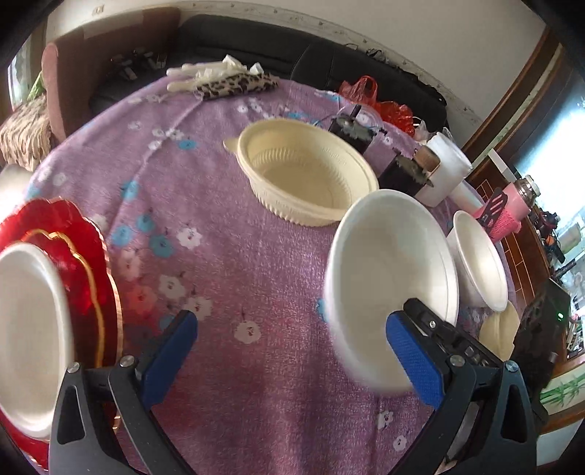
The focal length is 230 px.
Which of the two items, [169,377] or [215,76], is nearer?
[169,377]

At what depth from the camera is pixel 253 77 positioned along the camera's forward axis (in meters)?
0.334

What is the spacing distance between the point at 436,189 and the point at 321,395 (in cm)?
32.9

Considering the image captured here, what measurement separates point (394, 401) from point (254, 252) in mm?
187

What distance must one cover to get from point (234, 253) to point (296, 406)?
12.9 cm

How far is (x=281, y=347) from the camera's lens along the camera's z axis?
15.2 cm

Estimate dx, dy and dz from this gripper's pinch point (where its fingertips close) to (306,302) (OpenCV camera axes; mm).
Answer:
(12, 11, 46)

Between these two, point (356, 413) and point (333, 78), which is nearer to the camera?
point (356, 413)

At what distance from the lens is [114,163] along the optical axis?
17.6 cm

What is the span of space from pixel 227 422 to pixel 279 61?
1403 mm

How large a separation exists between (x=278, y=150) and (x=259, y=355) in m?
0.199

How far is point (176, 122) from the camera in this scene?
0.241 metres

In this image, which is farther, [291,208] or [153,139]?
[153,139]

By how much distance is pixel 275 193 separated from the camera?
6.45 inches

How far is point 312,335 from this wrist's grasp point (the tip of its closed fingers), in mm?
51

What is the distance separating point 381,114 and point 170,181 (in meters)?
1.059

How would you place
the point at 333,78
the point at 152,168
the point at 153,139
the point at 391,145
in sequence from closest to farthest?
the point at 152,168 → the point at 153,139 → the point at 391,145 → the point at 333,78

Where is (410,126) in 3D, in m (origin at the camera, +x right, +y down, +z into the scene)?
(0.580, -0.584, 0.880)

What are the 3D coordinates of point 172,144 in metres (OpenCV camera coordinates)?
(-0.140, -0.119, 0.217)

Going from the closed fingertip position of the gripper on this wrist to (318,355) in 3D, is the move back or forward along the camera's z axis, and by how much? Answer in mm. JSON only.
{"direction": "forward", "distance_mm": 27}

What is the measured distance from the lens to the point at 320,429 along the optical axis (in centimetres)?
12.5

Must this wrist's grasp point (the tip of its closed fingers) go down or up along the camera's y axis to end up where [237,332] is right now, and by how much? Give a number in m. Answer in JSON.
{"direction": "down", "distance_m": 0.027}

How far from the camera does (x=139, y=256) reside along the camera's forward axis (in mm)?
147

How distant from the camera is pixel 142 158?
0.631ft

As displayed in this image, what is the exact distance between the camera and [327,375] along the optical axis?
5.94 inches

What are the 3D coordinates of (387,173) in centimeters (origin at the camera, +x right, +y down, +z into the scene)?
(13.2, -10.0, 28.1)

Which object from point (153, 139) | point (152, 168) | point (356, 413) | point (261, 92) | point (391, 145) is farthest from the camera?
point (391, 145)
